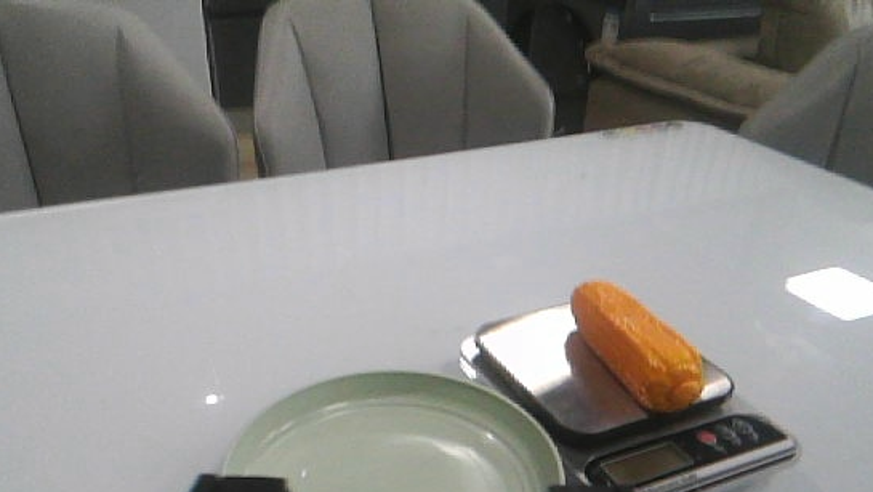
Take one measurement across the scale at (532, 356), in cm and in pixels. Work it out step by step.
True span ≈ 21.4 cm
Edges: (461, 349), (763, 469)
Span in the image = √((763 - 461)² + (469 - 349)²) = 325 px
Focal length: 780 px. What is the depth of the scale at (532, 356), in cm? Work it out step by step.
Depth = focal length × true span / span in the image = 780 × 21.4 / 325 = 51.4 cm
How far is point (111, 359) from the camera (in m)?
0.60
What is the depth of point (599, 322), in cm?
53.1
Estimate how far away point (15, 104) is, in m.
1.05
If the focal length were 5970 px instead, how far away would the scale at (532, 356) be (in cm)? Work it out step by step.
Depth = focal length × true span / span in the image = 5970 × 21.4 / 325 = 393.1 cm
